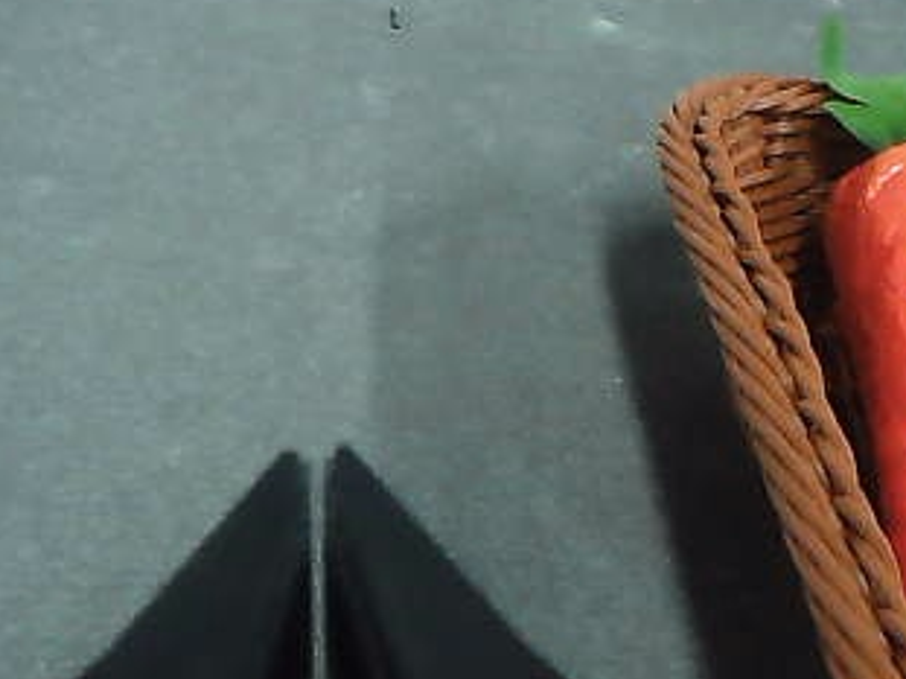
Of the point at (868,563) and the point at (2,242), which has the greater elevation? point at (868,563)
